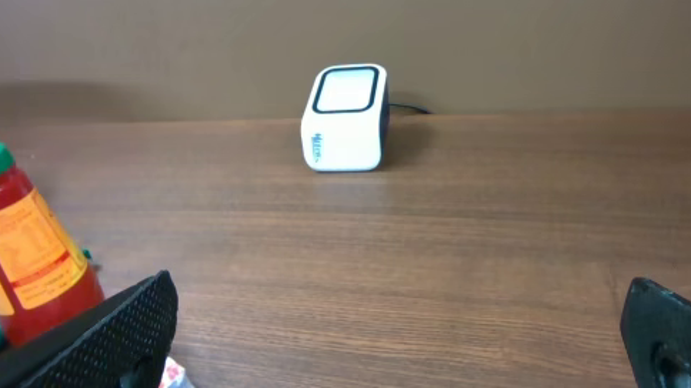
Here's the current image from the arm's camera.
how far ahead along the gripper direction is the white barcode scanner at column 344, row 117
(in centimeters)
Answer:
39.7 centimeters
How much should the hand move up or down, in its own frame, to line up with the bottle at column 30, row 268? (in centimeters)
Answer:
down: 13.6 centimeters
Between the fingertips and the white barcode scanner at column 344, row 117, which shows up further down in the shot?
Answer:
the fingertips
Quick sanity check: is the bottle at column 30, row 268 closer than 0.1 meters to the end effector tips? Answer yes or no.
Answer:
no
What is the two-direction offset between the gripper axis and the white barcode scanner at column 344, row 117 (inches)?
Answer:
left: 2.5 inches, down: 5.1 inches
